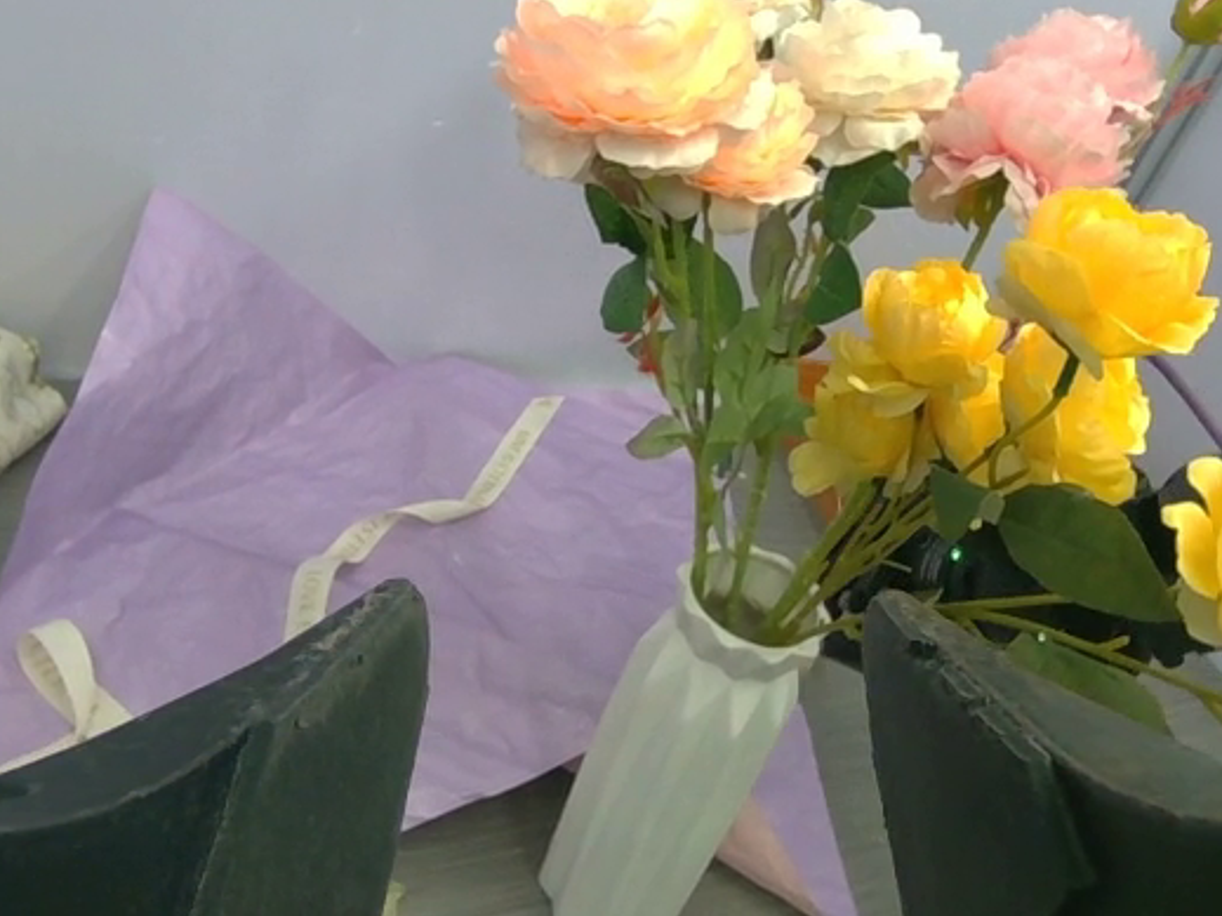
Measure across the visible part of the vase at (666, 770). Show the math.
Actual span: about 7.7 cm
Edges: (596, 735), (741, 809)
Span in the image = sqrt((741 - 596)^2 + (809 - 735)^2) = 163 px
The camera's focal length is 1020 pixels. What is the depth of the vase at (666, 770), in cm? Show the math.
Distance = focal length * actual span / span in the image = 1020 * 7.7 / 163 = 48.2 cm
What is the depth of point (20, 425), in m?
0.68
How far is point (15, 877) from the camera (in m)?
0.05
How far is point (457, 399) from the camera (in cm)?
87.4
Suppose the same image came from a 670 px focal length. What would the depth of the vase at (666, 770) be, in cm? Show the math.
Distance = focal length * actual span / span in the image = 670 * 7.7 / 163 = 31.7 cm
